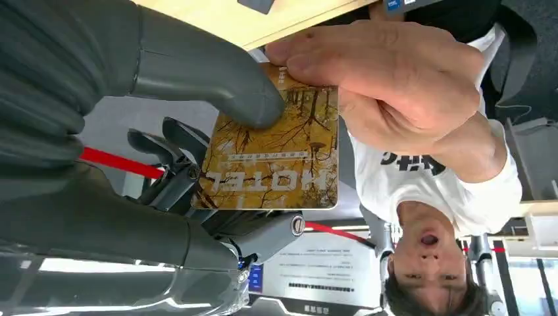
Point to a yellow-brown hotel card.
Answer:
(272, 151)

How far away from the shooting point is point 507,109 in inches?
86.99

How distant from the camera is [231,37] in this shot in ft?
1.699

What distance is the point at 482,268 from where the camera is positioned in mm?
1639

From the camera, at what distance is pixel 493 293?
160.4cm

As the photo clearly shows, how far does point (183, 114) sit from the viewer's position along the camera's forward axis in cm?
235.9
